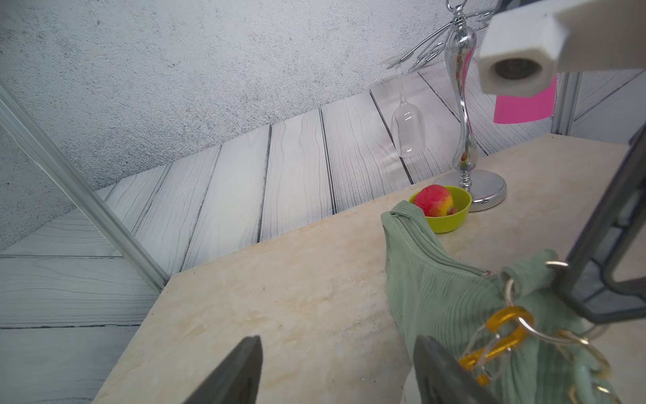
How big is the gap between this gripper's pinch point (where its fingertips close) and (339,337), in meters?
0.240

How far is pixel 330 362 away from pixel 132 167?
74.3 centimetres

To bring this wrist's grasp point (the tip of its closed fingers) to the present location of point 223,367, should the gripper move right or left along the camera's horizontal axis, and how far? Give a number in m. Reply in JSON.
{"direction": "left", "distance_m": 0.035}

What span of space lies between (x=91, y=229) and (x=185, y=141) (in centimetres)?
28.7

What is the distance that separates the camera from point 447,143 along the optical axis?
0.605m

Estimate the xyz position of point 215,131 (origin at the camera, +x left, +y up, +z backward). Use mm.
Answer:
(321, 214, -628)

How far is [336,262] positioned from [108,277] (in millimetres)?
506

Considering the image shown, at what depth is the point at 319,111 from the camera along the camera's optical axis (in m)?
0.546

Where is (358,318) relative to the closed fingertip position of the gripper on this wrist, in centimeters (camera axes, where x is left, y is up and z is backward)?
(-3.9, -8.9, -23.0)

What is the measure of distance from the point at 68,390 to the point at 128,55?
2.081 feet

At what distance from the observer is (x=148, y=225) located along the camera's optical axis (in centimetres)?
53.8

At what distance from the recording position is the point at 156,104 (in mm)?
580

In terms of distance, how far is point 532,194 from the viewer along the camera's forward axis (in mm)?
432

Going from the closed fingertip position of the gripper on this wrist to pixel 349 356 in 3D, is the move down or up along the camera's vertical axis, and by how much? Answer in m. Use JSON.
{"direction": "down", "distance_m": 0.118}

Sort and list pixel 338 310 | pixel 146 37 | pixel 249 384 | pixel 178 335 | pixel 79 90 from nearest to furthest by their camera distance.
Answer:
1. pixel 249 384
2. pixel 338 310
3. pixel 178 335
4. pixel 146 37
5. pixel 79 90

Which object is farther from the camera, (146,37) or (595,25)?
(146,37)

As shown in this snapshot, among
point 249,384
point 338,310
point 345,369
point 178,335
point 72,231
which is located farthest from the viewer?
point 72,231

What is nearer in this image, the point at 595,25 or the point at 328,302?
the point at 595,25

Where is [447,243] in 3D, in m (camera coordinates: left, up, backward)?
(-0.202, -0.048, -0.392)

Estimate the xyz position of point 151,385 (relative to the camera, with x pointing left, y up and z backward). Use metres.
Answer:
(0.266, -0.236, -0.333)

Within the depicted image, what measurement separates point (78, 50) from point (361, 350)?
0.830m

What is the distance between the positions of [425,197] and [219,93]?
1.811 feet

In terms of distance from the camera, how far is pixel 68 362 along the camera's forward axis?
0.385m

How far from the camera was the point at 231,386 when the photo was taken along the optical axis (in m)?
0.070

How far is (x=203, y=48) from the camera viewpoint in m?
0.521

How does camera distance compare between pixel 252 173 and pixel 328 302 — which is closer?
pixel 328 302

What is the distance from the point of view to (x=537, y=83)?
0.112 meters
